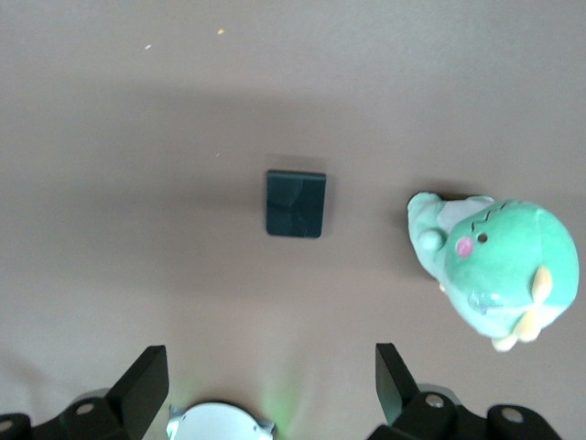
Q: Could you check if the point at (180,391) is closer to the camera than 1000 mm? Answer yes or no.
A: Yes.
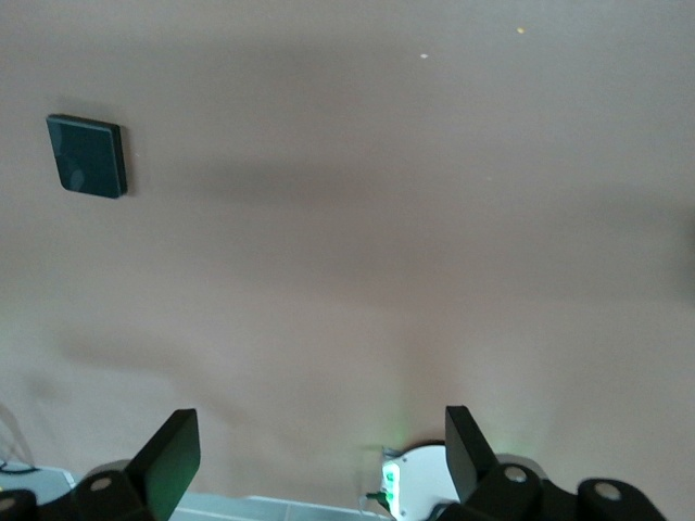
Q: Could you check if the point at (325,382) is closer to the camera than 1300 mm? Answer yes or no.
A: Yes.
